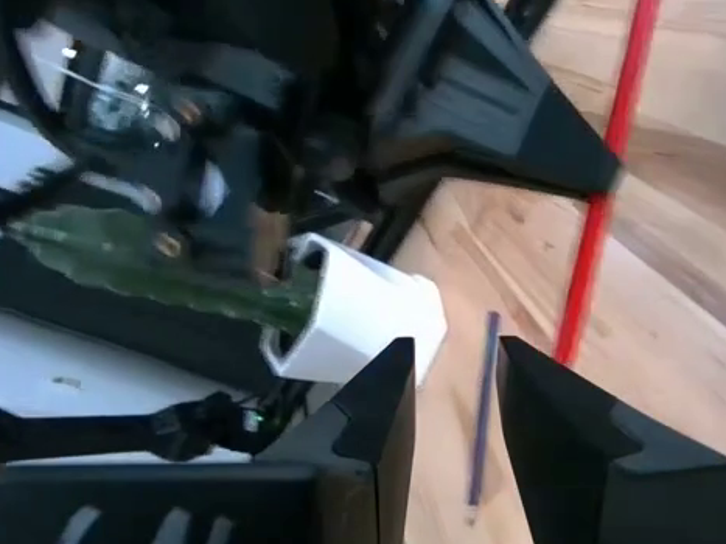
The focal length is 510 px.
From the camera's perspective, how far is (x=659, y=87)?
0.368m

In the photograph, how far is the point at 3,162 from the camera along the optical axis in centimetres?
310.3

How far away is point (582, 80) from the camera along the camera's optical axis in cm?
45.4

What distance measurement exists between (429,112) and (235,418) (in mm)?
761

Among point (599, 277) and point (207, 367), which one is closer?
point (599, 277)

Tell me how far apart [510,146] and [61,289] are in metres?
3.210

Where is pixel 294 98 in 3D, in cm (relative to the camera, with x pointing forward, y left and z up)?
(12.9, 1.7, 4.4)

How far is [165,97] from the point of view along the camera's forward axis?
12.3cm

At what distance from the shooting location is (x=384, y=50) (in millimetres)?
134

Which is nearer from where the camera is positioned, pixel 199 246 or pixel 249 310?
pixel 199 246

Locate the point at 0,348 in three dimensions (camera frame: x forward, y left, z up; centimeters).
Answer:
(282.6, 188.6, -40.3)

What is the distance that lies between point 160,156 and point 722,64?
1.231 feet

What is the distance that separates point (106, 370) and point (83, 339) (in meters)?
0.213

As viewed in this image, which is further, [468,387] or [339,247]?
[339,247]

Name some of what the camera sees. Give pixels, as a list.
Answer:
- red pencil (585, 274)

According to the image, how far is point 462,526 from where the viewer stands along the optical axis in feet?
1.279

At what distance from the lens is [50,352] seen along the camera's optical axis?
9.506 ft

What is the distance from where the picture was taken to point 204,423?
0.788 metres
